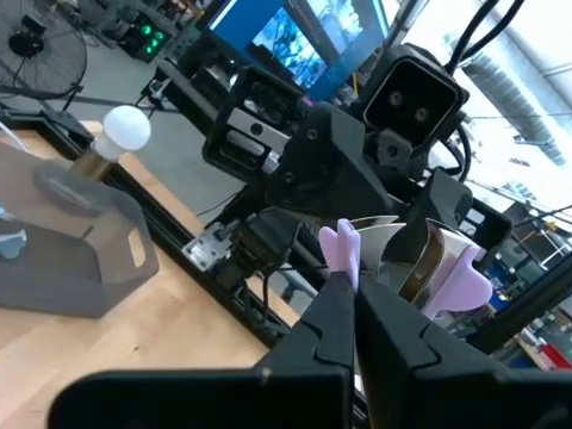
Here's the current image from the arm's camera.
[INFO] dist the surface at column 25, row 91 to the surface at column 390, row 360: 261 cm
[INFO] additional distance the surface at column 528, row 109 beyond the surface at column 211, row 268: 303 cm
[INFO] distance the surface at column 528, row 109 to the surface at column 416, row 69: 426 cm
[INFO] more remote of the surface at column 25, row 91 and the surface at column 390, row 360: The surface at column 25, row 91
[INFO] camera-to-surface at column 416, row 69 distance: 22 cm
